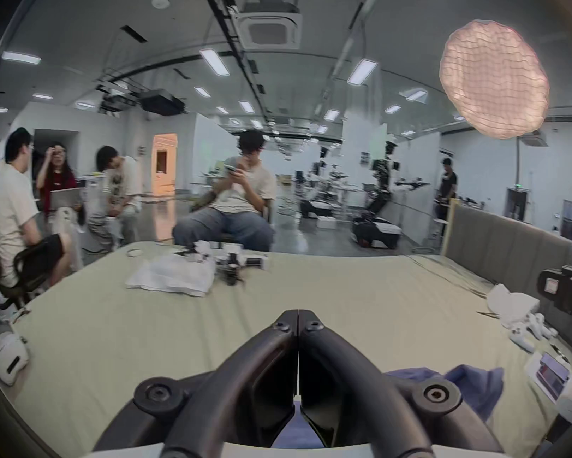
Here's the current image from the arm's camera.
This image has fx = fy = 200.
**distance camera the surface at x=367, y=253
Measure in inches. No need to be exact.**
Around 96 inches.

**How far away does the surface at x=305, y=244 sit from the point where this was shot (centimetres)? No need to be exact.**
It's 273 centimetres away.

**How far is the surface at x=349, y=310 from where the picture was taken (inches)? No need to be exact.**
23 inches or so.

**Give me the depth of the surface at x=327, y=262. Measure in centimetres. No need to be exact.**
Roughly 97 centimetres from the viewpoint.

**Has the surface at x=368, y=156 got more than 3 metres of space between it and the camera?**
Yes.

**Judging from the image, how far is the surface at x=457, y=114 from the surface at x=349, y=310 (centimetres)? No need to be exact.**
858 centimetres or so.

